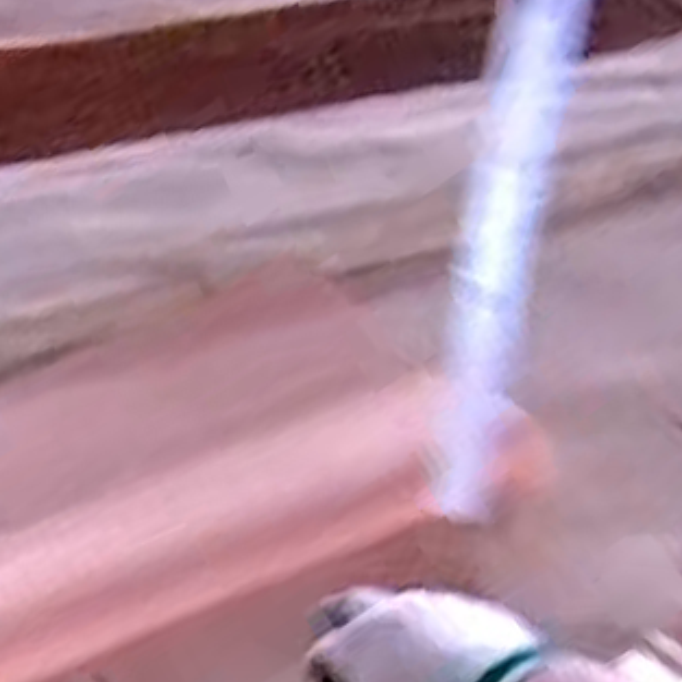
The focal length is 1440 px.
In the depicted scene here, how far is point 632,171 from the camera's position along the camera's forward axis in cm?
137.6

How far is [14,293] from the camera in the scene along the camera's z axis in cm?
103.2

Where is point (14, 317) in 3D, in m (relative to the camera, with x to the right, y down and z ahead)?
(-0.228, -0.017, 0.998)

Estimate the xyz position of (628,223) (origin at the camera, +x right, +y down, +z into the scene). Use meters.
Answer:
(0.276, -0.112, 1.411)

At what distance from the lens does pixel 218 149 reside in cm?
130.2

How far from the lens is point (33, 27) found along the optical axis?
2.10 meters

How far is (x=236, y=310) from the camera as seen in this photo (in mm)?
940

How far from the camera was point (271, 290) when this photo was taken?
94.0cm

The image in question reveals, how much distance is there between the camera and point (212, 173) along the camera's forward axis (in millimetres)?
1324

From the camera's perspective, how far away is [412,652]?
58.3 centimetres

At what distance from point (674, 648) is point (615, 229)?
66.1 centimetres

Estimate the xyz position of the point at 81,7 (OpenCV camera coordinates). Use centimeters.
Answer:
(-36.9, -47.2, 206.1)

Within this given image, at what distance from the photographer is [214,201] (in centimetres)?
134.1
